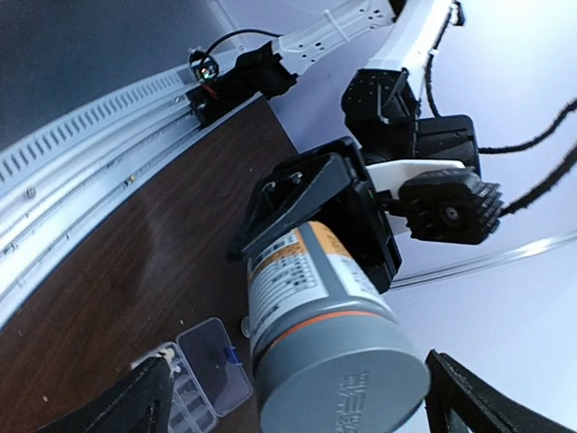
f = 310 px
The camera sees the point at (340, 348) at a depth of 3 inches.
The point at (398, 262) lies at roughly 8 inches from the camera.
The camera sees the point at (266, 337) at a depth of 3 inches.
